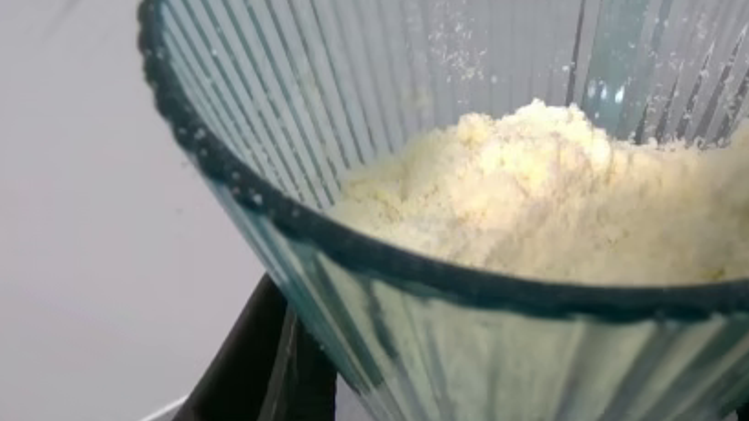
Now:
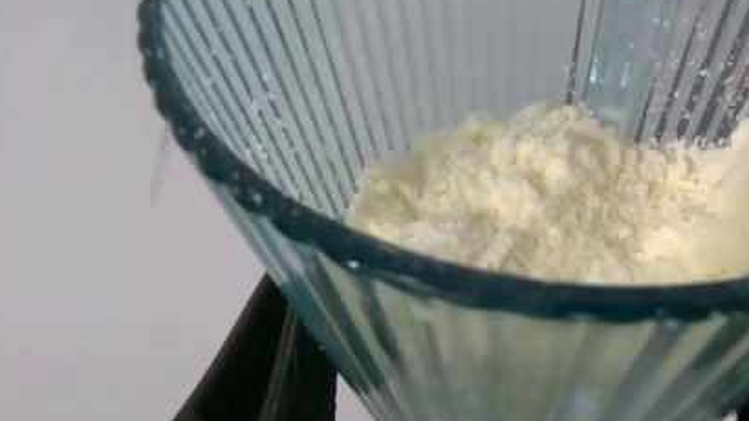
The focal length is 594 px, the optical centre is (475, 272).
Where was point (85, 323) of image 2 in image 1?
out of view
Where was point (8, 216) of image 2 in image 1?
out of view
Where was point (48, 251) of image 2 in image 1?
out of view
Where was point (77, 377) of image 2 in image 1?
out of view
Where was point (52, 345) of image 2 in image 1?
out of view
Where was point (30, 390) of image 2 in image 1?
out of view
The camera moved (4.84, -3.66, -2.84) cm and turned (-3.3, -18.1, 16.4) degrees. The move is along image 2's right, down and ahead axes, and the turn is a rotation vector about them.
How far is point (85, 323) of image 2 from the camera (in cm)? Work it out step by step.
Match in image 1: out of view, so can't triangulate
Estimated depth: about 36.1 cm
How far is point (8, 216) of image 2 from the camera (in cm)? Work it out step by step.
Match in image 1: out of view, so can't triangulate
Estimated depth: about 29.7 cm
